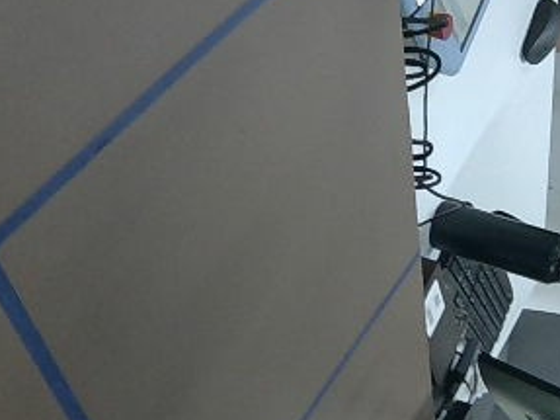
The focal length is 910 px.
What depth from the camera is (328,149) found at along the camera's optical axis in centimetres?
69.7

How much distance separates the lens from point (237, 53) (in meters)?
0.563

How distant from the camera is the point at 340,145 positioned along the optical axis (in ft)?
2.332

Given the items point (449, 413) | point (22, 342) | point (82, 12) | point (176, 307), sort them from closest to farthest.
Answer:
point (82, 12), point (22, 342), point (176, 307), point (449, 413)

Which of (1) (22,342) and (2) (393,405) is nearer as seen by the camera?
(1) (22,342)

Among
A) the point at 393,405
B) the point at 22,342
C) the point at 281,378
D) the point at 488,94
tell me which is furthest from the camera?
the point at 488,94

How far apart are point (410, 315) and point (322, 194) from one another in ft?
0.981

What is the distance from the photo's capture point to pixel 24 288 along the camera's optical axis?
47.1 centimetres

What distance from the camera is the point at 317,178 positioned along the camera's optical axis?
0.695 m

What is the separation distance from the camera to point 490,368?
3.664 ft

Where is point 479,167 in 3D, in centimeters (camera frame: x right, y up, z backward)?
(29.7, 6.4, -133.4)

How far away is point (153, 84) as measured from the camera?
0.508 metres

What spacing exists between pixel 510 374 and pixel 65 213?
29.87 inches

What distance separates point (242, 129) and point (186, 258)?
0.293 feet

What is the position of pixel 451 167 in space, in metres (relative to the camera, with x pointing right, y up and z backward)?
(0.236, 0.059, -1.235)

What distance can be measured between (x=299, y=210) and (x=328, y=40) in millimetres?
128

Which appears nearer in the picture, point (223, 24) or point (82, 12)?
point (82, 12)

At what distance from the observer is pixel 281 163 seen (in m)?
0.645

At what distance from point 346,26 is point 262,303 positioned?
21.3cm

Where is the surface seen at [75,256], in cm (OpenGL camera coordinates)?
(-10.5, -2.4, -49.6)

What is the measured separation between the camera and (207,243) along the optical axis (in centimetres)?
59.5

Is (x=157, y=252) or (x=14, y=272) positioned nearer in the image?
(x=14, y=272)

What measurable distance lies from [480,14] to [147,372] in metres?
0.680
